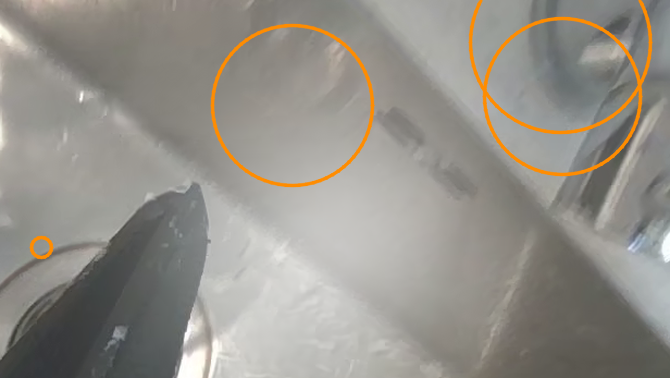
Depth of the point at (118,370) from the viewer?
8.4 centimeters
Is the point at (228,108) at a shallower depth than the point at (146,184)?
yep
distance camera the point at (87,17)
31.4 centimeters
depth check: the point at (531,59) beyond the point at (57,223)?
nope
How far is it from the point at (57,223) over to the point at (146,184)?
4.9 centimeters
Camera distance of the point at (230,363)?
41.5 centimeters
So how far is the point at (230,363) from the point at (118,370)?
34.3 centimeters
